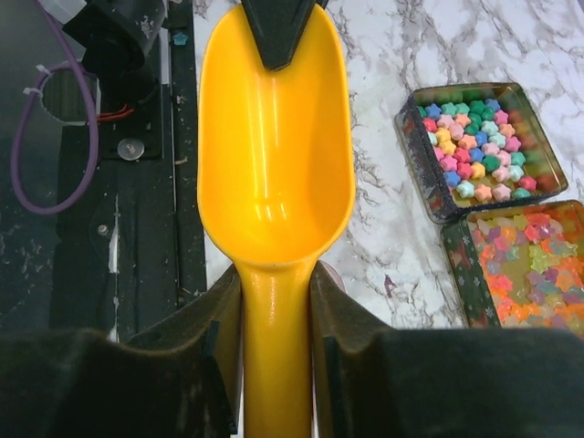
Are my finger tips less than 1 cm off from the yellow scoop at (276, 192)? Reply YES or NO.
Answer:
NO.
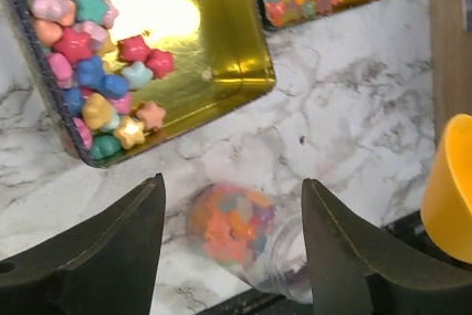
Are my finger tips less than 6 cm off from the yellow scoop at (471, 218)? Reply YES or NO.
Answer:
NO.
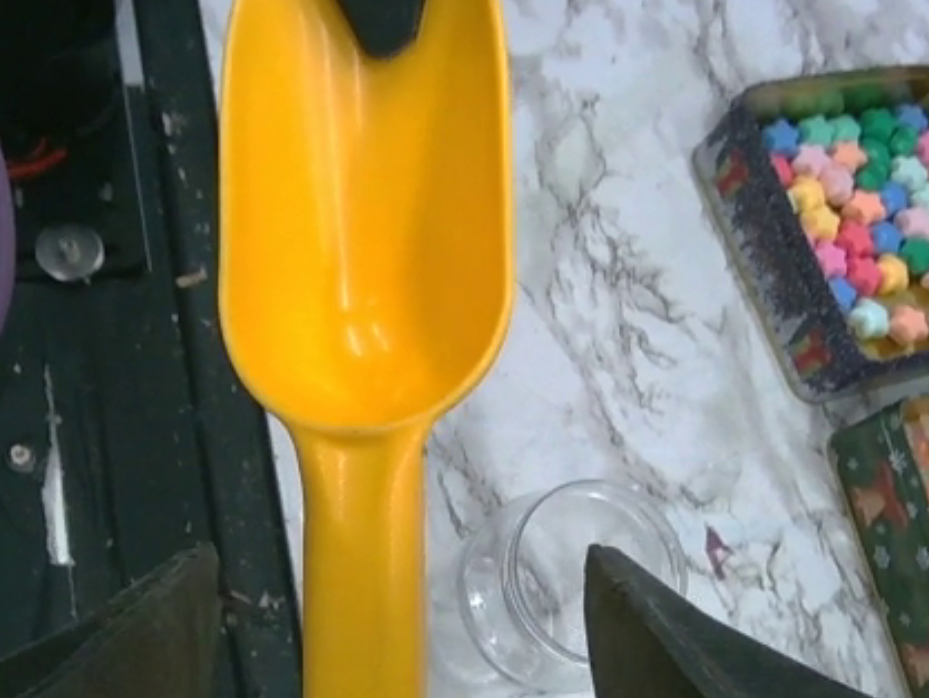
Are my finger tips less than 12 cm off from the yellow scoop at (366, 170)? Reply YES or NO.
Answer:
YES.
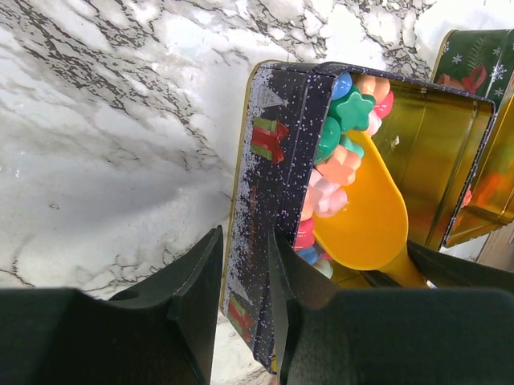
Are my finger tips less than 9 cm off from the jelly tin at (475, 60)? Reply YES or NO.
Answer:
NO.
